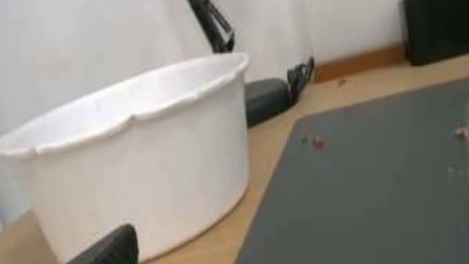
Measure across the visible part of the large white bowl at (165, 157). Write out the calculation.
True size ≈ 18.2 cm
Opposite edges: (34, 210), (245, 126)
Apparent size = √((245 − 34)² + (210 − 126)²) = 227 px
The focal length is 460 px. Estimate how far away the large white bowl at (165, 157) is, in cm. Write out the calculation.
Depth = focal length × true size / apparent size = 460 × 18.2 / 227 = 36.9 cm
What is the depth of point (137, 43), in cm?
88.7
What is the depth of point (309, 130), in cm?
56.8
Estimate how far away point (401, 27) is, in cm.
74.9
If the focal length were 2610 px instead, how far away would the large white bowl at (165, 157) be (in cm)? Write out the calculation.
Depth = focal length × true size / apparent size = 2610 × 18.2 / 227 = 209.3 cm
